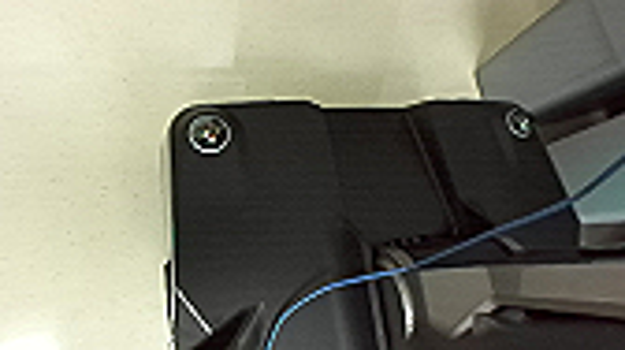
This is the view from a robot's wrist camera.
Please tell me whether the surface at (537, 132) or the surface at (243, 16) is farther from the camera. The surface at (243, 16)
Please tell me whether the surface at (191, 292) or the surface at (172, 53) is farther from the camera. The surface at (172, 53)
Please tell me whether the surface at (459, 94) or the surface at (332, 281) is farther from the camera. The surface at (459, 94)
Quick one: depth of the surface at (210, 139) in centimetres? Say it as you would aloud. Forty-five centimetres
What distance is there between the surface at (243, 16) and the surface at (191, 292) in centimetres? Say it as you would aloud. Seventy-two centimetres
